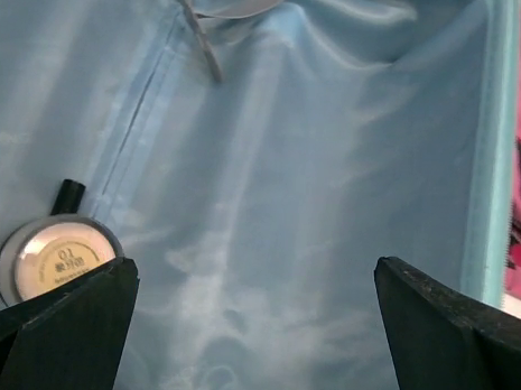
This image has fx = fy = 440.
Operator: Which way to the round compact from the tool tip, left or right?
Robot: left
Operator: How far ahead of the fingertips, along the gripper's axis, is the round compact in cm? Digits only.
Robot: 5.5
